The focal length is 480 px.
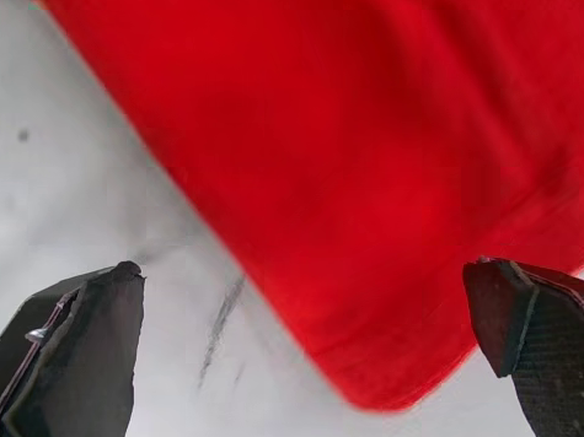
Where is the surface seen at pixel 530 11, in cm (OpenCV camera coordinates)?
(4.9, -4.3, 10.1)

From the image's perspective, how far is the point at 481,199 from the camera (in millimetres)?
110

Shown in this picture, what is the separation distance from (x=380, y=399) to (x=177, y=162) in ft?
0.248

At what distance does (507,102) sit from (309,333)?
6.8 cm

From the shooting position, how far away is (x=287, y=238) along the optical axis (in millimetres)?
109

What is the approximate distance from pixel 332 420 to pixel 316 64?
0.089 metres

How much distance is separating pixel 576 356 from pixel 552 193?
0.047 meters

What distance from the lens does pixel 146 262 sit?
112mm

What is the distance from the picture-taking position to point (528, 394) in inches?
3.37

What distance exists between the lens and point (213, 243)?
11.3 centimetres

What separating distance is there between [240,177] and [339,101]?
0.088ft

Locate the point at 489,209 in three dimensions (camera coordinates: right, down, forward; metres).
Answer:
(0.045, -0.002, 0.111)

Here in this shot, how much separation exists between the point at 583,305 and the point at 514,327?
14 millimetres

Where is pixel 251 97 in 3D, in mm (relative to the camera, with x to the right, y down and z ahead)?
(-9, -25, 99)

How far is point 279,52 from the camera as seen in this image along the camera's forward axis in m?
0.098

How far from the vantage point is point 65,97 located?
0.336 ft

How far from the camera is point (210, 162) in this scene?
0.105 meters

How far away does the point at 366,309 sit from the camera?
0.373 feet
